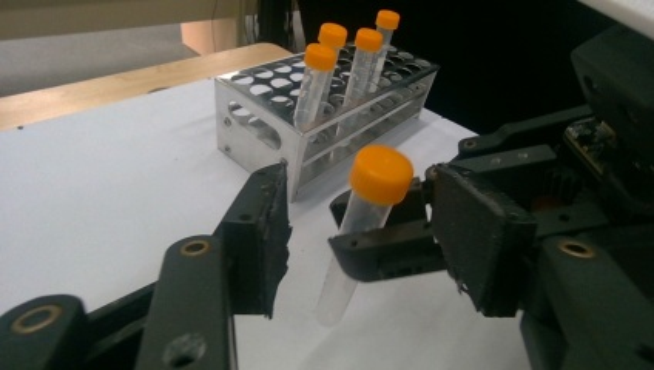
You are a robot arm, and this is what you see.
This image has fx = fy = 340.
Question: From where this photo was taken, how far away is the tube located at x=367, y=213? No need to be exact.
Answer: 0.12m

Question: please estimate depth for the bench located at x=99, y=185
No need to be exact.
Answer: 0.27m

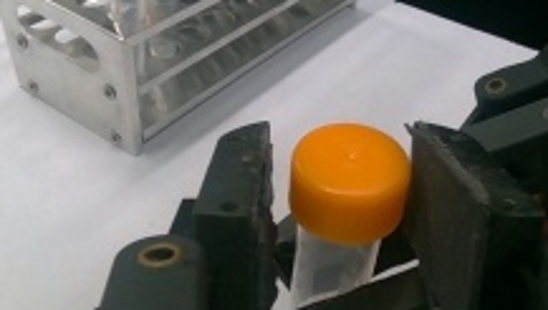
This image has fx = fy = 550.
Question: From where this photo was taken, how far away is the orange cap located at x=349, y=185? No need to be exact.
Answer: 0.10m

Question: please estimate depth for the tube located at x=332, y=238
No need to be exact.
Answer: 0.10m

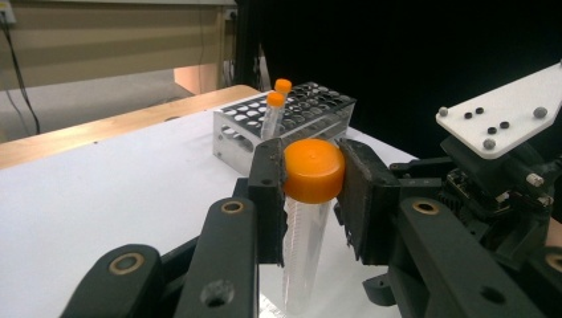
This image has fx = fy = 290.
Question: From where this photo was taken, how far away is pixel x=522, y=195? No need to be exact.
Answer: 0.18m

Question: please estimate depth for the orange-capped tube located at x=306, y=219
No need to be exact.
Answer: 0.11m

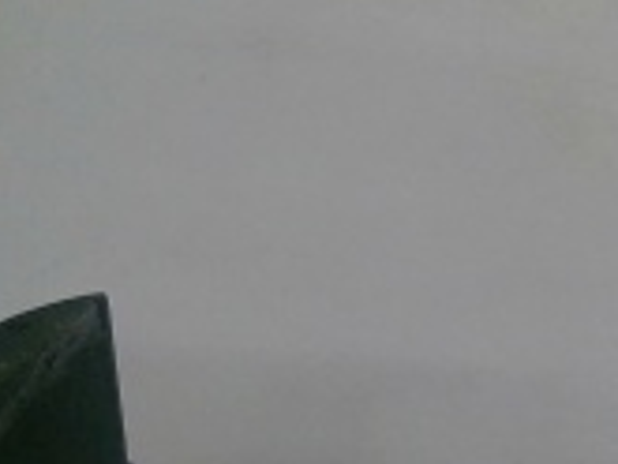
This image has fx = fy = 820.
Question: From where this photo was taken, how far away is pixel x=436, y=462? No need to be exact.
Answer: 0.17m

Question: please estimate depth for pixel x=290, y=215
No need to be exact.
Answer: 0.23m

